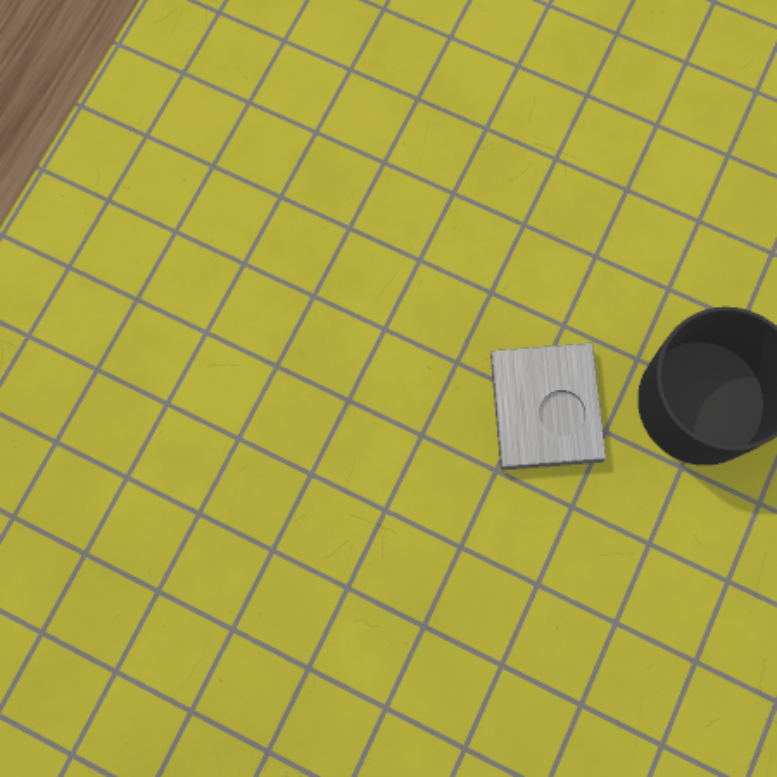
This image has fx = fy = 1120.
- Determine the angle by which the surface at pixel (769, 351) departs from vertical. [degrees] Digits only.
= 1
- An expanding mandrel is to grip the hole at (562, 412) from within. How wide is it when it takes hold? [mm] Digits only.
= 28
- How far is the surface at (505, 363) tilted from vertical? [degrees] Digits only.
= 90
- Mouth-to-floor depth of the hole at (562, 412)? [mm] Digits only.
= 5
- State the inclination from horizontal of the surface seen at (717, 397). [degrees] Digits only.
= 0
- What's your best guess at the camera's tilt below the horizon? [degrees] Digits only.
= 79
